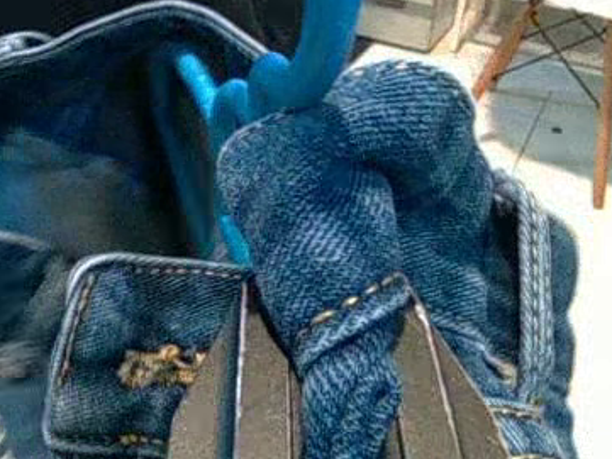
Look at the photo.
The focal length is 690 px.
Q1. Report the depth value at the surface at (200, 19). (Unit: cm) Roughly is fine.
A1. around 20 centimeters

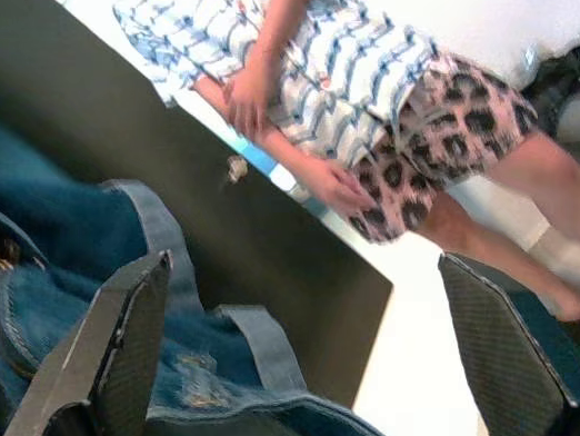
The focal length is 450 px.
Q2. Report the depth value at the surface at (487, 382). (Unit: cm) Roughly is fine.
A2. around 9 centimeters

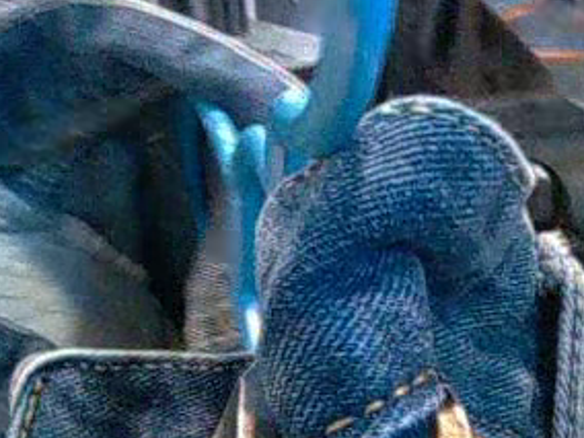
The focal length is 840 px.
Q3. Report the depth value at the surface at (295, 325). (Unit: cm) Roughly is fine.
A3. around 8 centimeters

